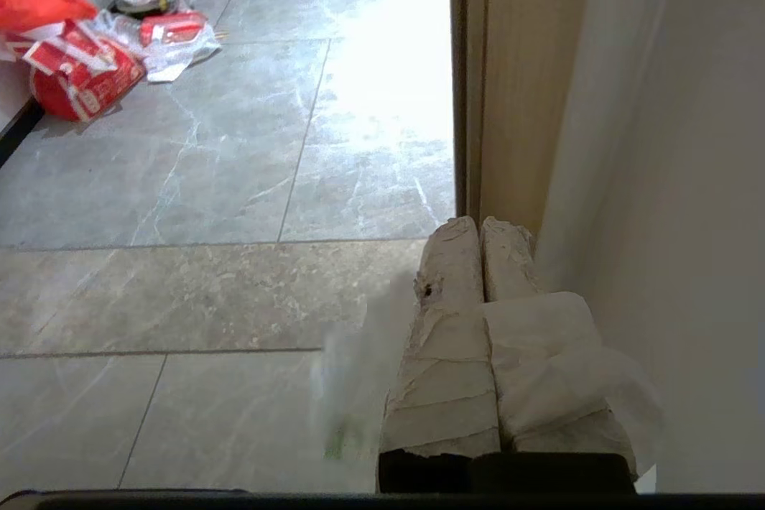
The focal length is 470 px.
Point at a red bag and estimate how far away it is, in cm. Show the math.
Pixel: (86, 70)
Opposite edges: (40, 103), (110, 41)
Span in pixels = √((110 - 40)² + (103 - 41)²) = 94 px
Real span ≈ 24.6 cm
Depth = focal length × real span / span in pixels = 470 × 24.6 / 94 = 123.0 cm
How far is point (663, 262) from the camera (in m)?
0.378
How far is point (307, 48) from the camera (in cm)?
141.4
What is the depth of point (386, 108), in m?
1.220
